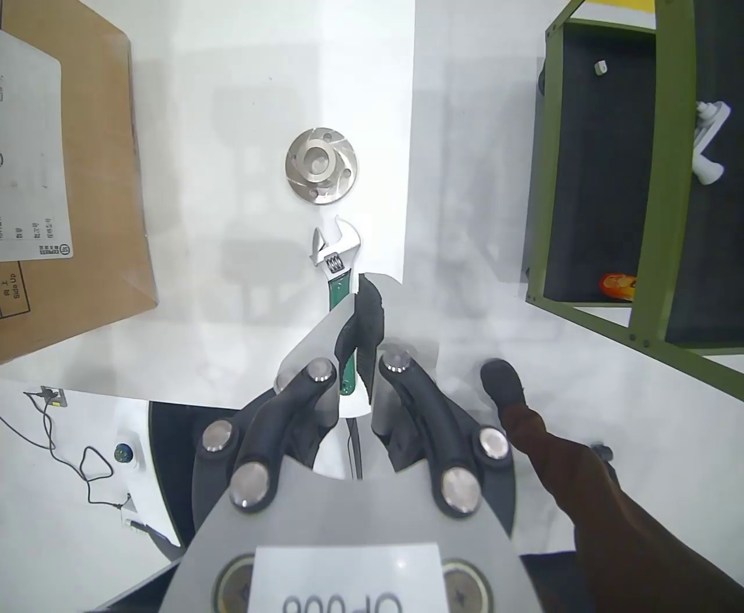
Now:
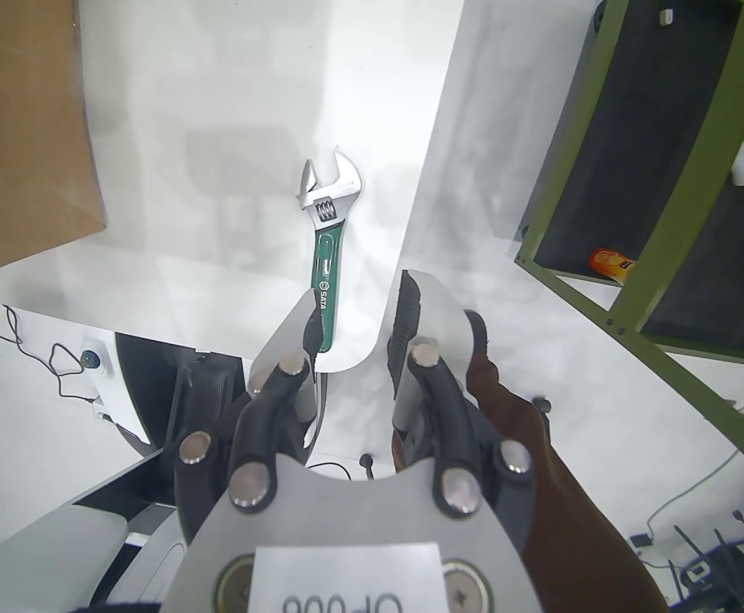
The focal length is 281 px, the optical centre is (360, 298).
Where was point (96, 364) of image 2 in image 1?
[129, 458]
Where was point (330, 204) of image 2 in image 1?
[337, 258]
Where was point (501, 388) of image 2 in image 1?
[549, 435]
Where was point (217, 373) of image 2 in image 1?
hidden
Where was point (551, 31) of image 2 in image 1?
[505, 104]
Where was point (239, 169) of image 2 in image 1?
[263, 244]
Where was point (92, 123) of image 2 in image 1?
[149, 225]
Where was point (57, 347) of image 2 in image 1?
[88, 450]
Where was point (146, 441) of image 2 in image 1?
[176, 542]
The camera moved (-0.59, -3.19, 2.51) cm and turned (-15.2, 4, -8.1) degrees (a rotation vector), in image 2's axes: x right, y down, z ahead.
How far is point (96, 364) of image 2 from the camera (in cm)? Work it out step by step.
Same point in image 1: (129, 458)
Lens distortion: too large to triangulate
Depth by eye ≈ 61.1 cm
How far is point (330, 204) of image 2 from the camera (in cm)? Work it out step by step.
Same point in image 1: (337, 258)
Lens distortion: small
With the camera's turn undone = (337, 258) rotated by (15.2, -4, 8.1) degrees = (326, 172)
Disparity in y = 172 − 204 = -32 px
Pixels from centre = 172 − 298 = -126 px
Depth = (focal length × move down − pixels from centre × move ahead) ÷ disparity = (281 × (-3.19) − (-126) × 2.51) ÷ (-32) = (-896.39 − (-316.26)) ÷ (-32) = -580.13 ÷ (-32) = 18.1 cm
